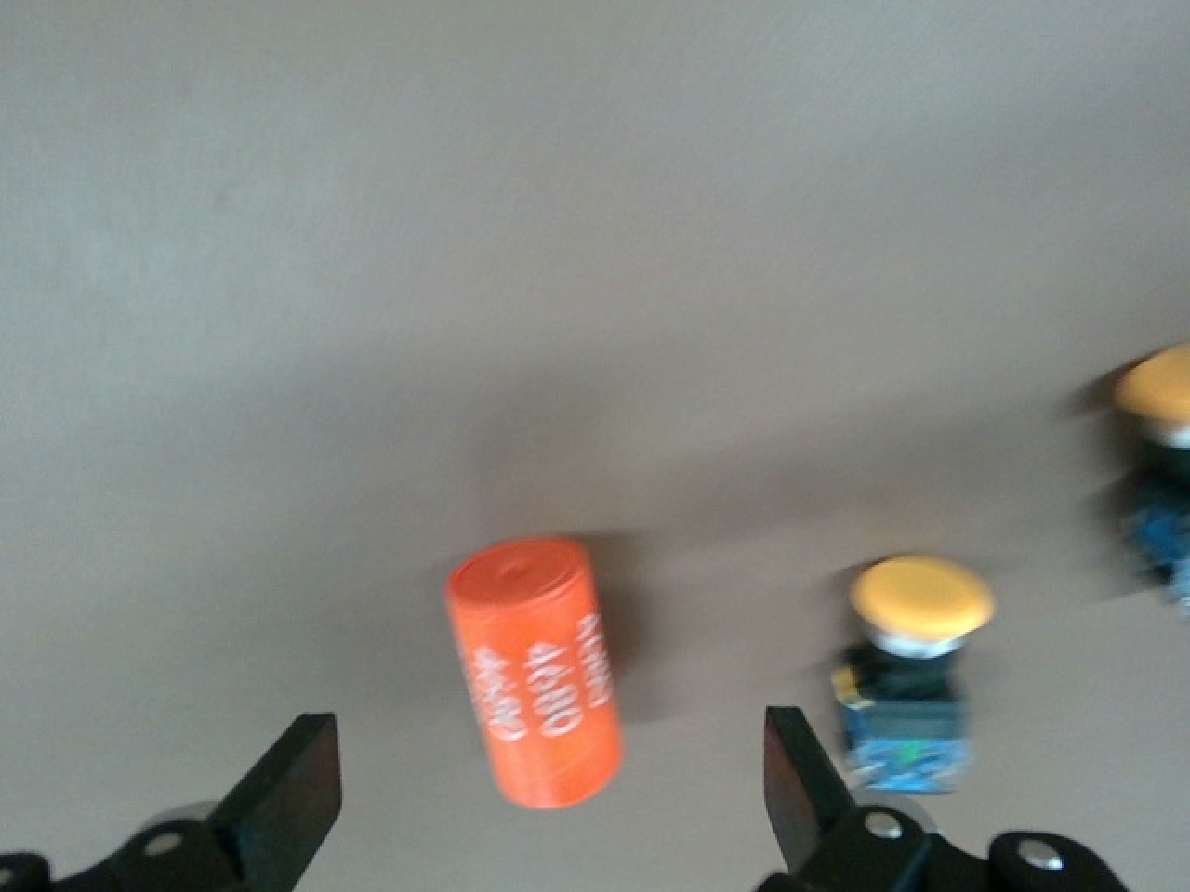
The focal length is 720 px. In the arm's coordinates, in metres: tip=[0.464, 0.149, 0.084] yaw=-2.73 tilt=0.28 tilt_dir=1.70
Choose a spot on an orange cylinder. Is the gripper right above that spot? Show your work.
Orange cylinder: at (523, 604)
Going straight down, the gripper lands at: (584, 580)
Offset right in the image: about -0.017 m
Offset up in the image: about -0.001 m
Image right, in the arm's axes = (cos(yaw), sin(yaw)) = (cos(-2.73), sin(-2.73)) = (-0.916, -0.400)
Image up, in the arm's axes = (-sin(yaw), cos(yaw)) = (0.400, -0.916)
Move = offset right * image right + offset up * image up = -0.017 * (-0.916, -0.400) + (-0.001) * (0.400, -0.916) = (0.015, 0.008) m
New position = tip + move = (0.464, 0.149) + (0.015, 0.008) = (0.479, 0.157) m
Length of the move = sqrt(0.015^2 + 0.008^2) = 0.017 m
Lined up (within 0.02 m)? 0.017 < 0.02, so yes
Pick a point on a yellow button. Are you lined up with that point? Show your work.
Yellow button: at (915, 595)
Going straight down, the gripper lands at: (584, 580)
Offset right in the image: about 0.105 m
Offset up in the image: about -0.009 m
Image right, in the arm's axes = (cos(yaw), sin(yaw)) = (cos(-2.73), sin(-2.73)) = (-0.916, -0.400)
Image up, in the arm's axes = (-sin(yaw), cos(yaw)) = (0.400, -0.916)
Move = offset right * image right + offset up * image up = 0.105 * (-0.916, -0.400) + (-0.009) * (0.400, -0.916) = (-0.100, -0.034) m
New position = tip + move = (0.464, 0.149) + (-0.100, -0.034) = (0.364, 0.115) m
Length of the move = sqrt((-0.100)^2 + (-0.034)^2) = 0.106 m
Lined up (within 0.02 m)? 0.106 >= 0.02, so no
